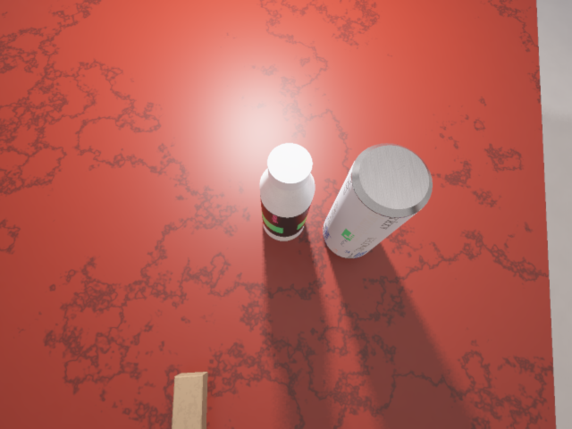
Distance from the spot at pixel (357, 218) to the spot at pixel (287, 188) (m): 0.053 m
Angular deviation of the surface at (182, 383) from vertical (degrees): 90 deg
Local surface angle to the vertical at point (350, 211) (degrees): 0 deg
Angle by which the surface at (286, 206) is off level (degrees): 71 deg
